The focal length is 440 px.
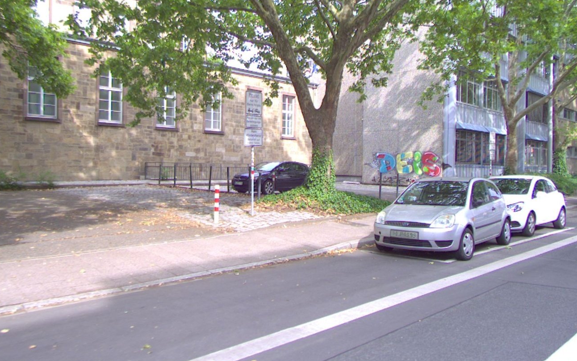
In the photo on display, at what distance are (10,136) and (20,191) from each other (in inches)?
170

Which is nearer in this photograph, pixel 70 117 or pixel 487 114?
pixel 70 117

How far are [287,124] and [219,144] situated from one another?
6875 mm

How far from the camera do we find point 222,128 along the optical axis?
95.1ft

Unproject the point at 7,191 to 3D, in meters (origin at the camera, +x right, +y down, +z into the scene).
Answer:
(-11.18, 0.46, 16.46)

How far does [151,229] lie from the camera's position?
959 cm

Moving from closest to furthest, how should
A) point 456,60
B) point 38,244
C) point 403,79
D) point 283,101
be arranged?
point 38,244
point 456,60
point 403,79
point 283,101

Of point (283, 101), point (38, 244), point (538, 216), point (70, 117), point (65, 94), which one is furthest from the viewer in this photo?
point (283, 101)

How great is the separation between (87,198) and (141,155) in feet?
31.9

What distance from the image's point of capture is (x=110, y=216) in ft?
36.2

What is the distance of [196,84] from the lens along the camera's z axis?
19799 millimetres

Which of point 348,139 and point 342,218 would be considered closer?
point 342,218

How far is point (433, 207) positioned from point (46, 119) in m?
19.3

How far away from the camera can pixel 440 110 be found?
29.2 metres

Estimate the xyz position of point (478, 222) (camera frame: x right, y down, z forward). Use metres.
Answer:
(3.42, 0.73, 8.63)

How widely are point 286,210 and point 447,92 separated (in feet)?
50.0

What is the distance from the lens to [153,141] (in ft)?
82.4

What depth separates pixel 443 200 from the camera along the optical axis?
888 cm

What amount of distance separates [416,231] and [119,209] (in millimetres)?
8107

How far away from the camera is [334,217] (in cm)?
1221

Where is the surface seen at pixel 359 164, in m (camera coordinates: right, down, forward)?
(5.12, -1.13, 33.36)

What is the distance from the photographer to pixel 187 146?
26931mm

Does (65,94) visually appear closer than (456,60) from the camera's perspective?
Yes
